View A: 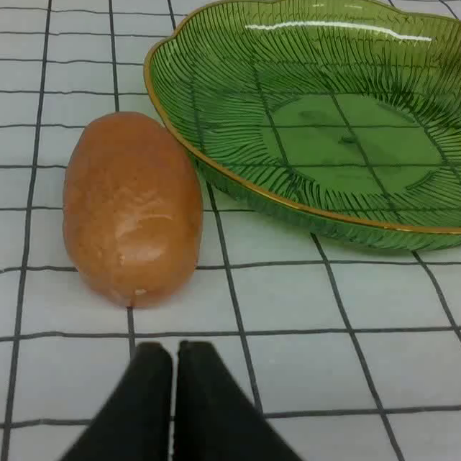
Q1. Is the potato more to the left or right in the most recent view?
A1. left

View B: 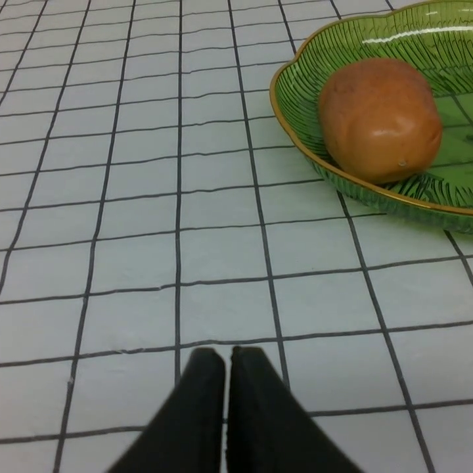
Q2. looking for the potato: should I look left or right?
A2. right

